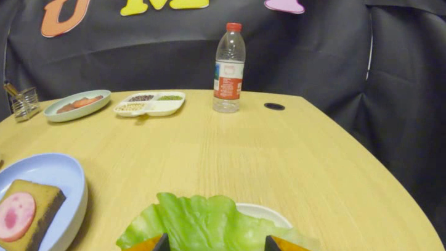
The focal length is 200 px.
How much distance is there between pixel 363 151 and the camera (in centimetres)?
31.8

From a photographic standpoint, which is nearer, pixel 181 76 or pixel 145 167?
pixel 145 167

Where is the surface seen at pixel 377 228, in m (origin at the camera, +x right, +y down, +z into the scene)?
(0.187, 0.128, 0.147)

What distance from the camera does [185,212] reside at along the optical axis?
158mm

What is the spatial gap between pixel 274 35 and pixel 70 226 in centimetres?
86.0

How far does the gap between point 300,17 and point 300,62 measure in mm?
240

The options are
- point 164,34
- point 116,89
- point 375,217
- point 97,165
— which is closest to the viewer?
point 375,217

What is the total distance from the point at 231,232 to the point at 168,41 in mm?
762

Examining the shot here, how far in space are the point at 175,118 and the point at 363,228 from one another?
41.6 centimetres

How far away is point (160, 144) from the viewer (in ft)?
1.067

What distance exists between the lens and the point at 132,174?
246 millimetres

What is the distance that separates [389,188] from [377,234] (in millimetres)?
111

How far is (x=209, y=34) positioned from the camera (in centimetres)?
69.4

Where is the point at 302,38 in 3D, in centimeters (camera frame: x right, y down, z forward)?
(32.1, -43.3, 70.7)

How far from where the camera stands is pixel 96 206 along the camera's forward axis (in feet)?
0.591

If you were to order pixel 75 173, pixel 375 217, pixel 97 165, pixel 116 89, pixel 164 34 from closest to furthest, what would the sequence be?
pixel 375 217, pixel 75 173, pixel 97 165, pixel 164 34, pixel 116 89

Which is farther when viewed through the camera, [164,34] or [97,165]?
[164,34]

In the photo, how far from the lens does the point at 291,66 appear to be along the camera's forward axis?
2.514 ft

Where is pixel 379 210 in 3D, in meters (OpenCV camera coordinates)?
(0.207, 0.115, 0.174)

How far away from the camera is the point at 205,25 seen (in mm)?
676

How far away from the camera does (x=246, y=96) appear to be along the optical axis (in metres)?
0.626

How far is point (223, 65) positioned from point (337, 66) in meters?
0.603

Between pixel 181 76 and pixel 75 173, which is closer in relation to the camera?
pixel 75 173
